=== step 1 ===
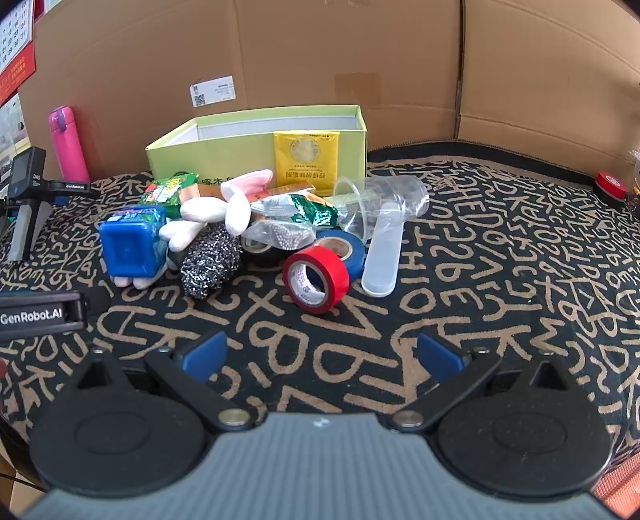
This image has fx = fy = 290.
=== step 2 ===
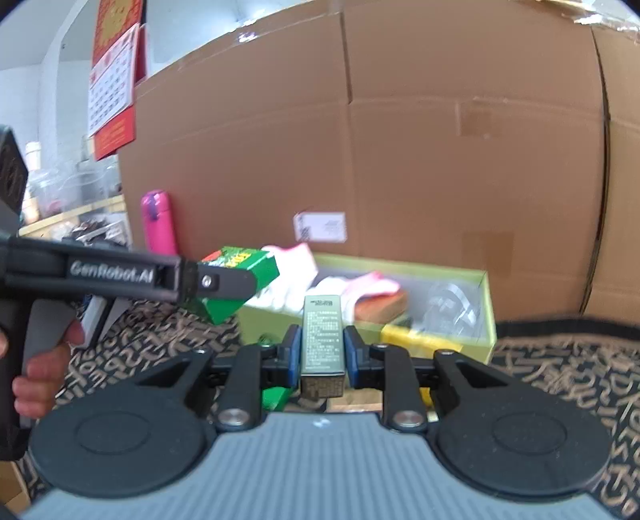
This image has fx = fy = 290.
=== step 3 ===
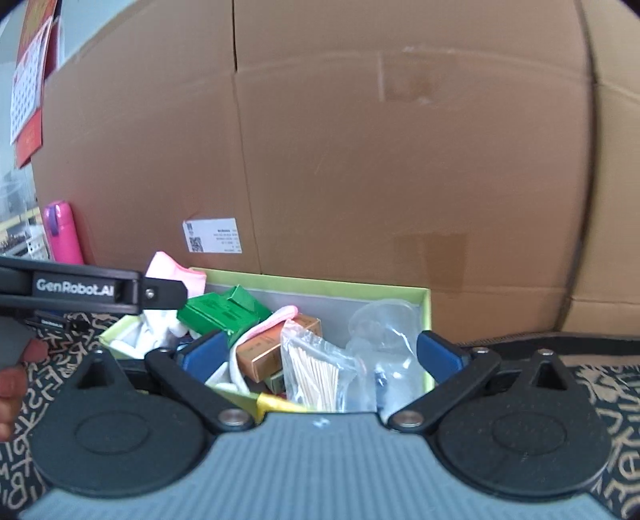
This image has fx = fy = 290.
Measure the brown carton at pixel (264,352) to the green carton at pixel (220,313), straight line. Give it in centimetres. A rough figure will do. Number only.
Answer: 6
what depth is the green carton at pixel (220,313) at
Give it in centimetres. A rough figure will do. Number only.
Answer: 26
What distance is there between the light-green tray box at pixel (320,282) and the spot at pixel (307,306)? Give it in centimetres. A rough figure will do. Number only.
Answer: 3
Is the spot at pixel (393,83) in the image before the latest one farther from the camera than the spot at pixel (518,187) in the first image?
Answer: no
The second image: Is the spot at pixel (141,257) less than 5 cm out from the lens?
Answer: no
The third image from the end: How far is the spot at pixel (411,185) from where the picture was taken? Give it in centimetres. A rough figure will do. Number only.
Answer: 27
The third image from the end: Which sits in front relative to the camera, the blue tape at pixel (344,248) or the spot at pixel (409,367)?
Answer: spot at pixel (409,367)
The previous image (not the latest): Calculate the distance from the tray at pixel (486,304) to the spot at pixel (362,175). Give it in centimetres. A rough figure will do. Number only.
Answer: 22
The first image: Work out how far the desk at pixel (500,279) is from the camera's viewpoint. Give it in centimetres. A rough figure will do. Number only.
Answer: 23
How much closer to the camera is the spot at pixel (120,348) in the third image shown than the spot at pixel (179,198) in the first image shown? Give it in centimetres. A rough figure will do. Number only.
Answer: 6
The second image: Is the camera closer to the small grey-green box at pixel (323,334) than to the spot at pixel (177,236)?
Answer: yes
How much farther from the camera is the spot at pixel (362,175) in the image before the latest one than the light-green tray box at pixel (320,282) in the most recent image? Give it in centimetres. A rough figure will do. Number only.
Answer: 7
